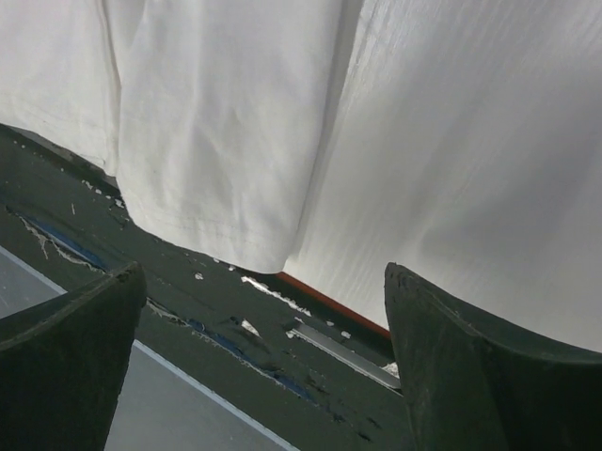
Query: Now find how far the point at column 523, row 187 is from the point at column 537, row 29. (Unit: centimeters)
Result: 4.8
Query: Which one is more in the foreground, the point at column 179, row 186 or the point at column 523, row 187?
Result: point at column 523, row 187
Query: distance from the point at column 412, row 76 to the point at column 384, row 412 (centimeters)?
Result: 17.3
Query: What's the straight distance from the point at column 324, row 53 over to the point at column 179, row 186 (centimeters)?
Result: 8.4
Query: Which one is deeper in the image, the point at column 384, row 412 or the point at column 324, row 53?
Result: point at column 384, row 412
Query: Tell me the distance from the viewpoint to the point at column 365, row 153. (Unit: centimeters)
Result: 15.4
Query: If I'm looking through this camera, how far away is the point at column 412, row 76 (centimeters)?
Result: 13.5
